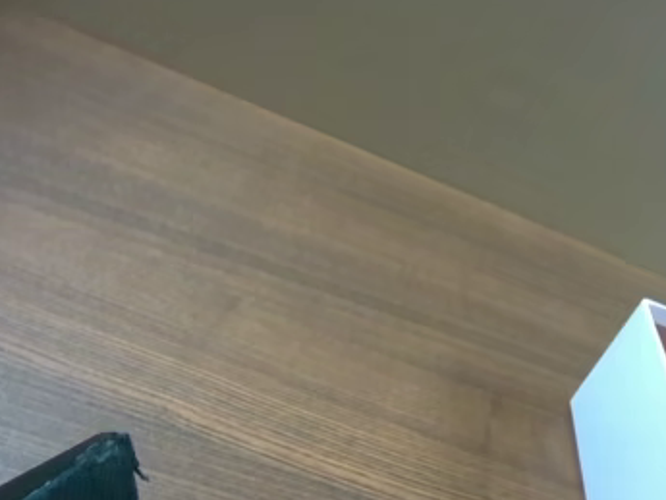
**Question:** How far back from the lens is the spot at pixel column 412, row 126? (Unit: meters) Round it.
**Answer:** Close to 0.59 meters.

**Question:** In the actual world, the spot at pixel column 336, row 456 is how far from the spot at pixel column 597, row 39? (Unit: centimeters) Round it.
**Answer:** approx 42 centimeters

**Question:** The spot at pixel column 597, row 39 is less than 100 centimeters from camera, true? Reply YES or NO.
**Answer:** YES

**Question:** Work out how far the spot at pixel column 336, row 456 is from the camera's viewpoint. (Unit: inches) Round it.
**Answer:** Close to 12 inches.

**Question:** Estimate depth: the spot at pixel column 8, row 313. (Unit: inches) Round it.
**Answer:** About 13 inches.

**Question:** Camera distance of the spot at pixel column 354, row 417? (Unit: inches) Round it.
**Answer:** Close to 13 inches.

